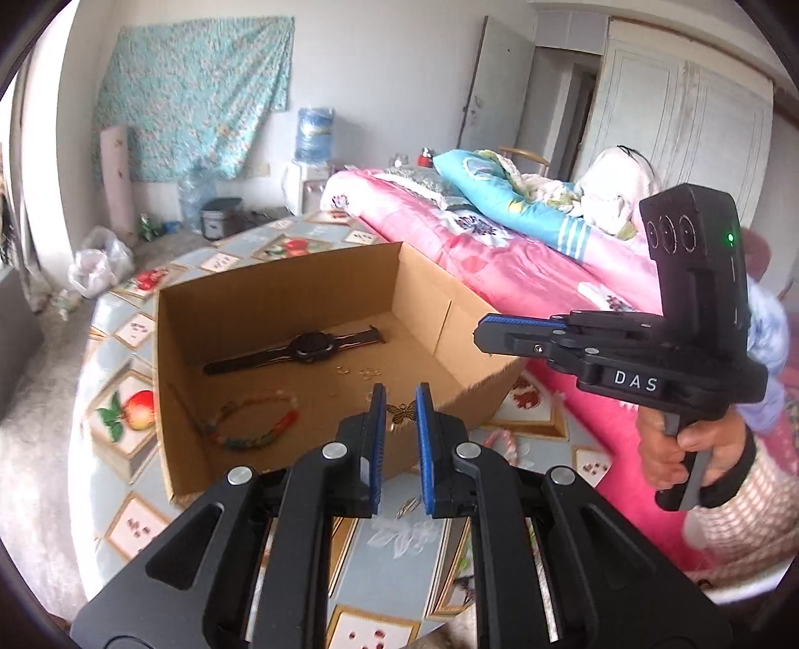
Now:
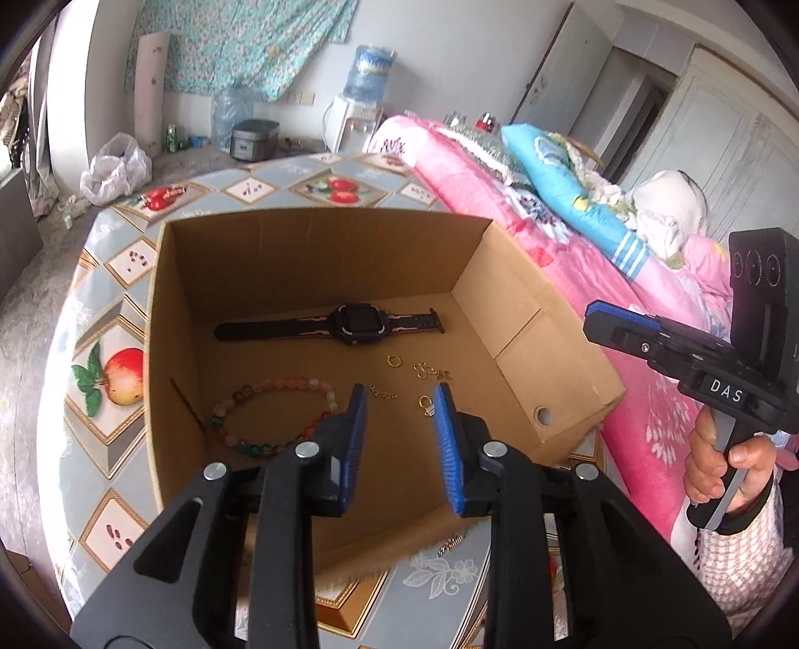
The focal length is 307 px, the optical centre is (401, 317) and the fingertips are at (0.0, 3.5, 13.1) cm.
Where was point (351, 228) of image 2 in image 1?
[299, 272]
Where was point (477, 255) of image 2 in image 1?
[400, 274]
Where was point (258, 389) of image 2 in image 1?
[240, 402]
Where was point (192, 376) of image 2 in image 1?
[190, 402]
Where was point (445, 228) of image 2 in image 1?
[370, 257]
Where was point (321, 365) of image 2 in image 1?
[285, 380]
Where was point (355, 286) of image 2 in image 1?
[309, 319]
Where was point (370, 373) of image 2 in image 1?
[324, 381]
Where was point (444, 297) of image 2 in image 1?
[385, 316]
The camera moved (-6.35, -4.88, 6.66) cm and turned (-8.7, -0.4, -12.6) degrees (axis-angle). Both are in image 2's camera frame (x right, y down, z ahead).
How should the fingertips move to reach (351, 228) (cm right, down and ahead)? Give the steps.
Match in image 1: (299, 272)
Lens distortion: too large to triangulate
Depth by eye ≈ 24.1 cm
Right of the camera ≈ -4.1 cm
Down from the camera ≈ -7.3 cm
Offset = (right, down, depth) - fingertips = (-4.1, -7.3, 24.1) - (0.0, 3.5, 13.1) = (-4.1, -10.8, 11.0) cm
Between the fingers? no
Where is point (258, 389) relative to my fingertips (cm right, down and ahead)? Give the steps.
Match in image 1: (240, 402)
Lens distortion: significant, but it mostly cancels in the depth
With the camera's turn undone = (240, 402) rotated by (8.7, 0.4, 12.6) degrees = (237, 318)
Parallax in y = 318 - 389 = -71 px
Pixels from centre = 318 - 317 = 1 px
Depth = (focal length * move down - pixels from centre * move ahead) / parallax = (307 * (-4.88) - 1 * 6.66) / (-71) = (-1498.16 - 6.66) / (-71) = -1504.82 / (-71) = 21.2 cm
Right of the camera ≈ -10.9 cm
Down from the camera ≈ 5.5 cm
Offset = (right, down, depth) - fingertips = (-10.9, 5.5, 21.2) - (0.0, 3.5, 13.1) = (-10.9, 2.0, 8.1) cm
Between the fingers? no
